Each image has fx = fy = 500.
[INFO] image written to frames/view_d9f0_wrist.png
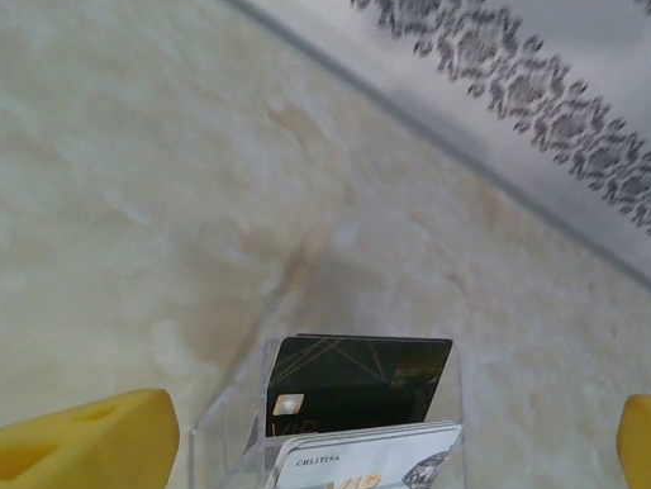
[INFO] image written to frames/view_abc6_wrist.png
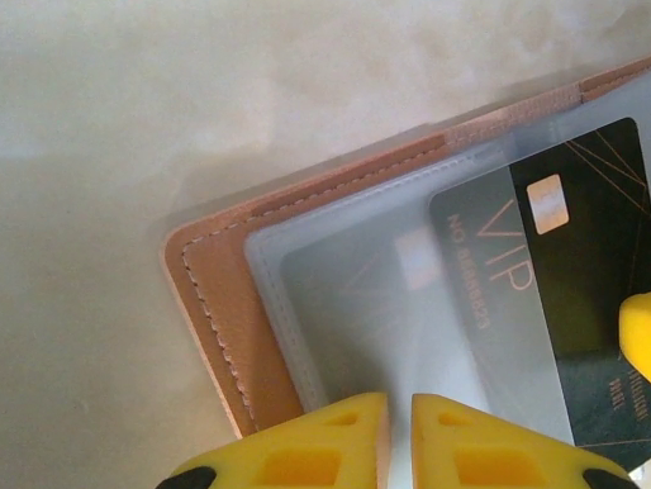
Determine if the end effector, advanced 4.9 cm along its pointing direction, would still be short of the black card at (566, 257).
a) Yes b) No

b)

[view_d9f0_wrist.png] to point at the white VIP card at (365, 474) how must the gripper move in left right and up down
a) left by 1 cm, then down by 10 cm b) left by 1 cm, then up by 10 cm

a)

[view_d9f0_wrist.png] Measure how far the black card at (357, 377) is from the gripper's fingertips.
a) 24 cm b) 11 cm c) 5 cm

b)

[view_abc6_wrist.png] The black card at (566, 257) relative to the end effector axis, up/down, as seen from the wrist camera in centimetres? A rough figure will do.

Up by 2 cm.

